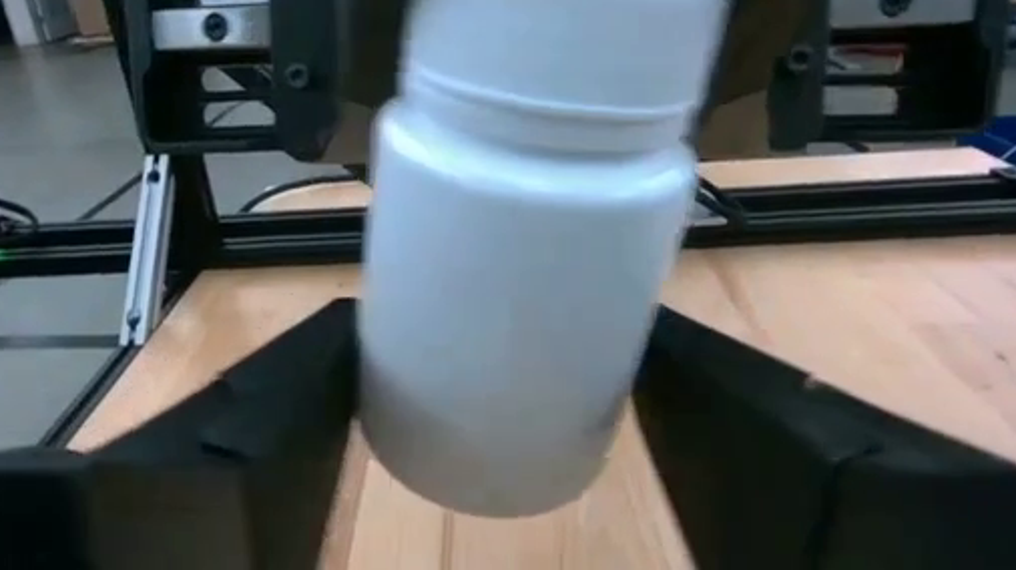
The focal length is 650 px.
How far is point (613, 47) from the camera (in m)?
0.069
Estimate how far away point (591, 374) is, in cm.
8.3
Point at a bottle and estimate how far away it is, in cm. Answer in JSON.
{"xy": [535, 181], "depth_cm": 7.2}
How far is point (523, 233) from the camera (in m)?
0.074
